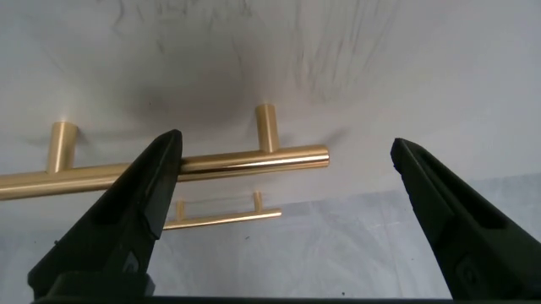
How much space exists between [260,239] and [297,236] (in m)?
0.07

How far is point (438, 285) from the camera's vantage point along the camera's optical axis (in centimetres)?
48.3

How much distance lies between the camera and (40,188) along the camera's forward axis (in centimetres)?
14.2

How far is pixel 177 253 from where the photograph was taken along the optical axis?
0.47 m

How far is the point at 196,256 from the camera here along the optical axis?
18.47 inches

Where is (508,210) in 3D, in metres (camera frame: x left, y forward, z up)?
(-0.468, 0.534, -0.116)

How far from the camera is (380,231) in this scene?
499mm

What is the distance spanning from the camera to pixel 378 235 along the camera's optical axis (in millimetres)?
498

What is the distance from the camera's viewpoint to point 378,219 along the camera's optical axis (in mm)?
507

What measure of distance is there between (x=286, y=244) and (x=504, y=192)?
0.45m

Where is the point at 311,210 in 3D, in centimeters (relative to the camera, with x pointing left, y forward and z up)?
(-7.7, 50.4, -10.8)

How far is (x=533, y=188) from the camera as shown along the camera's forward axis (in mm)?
553

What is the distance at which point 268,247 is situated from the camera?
18.91 inches

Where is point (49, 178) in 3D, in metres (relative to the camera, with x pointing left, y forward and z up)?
(0.116, 0.144, -0.014)
